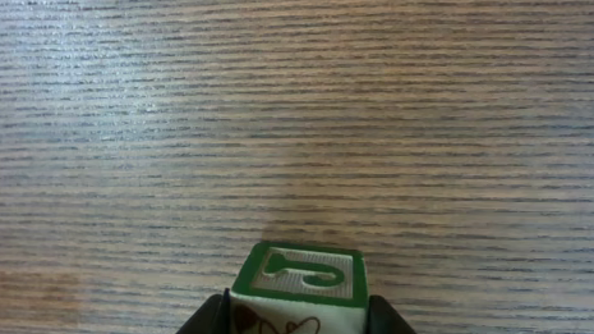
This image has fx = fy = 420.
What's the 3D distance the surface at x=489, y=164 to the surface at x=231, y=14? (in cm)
approx. 7.6 centimeters
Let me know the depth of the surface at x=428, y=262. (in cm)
approx. 11.2 centimeters
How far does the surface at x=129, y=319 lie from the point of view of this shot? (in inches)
approx. 5.0 inches
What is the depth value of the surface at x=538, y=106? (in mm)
approx. 101 millimeters
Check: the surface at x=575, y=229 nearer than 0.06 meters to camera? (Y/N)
N
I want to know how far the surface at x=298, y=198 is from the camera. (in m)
approx. 0.113 meters
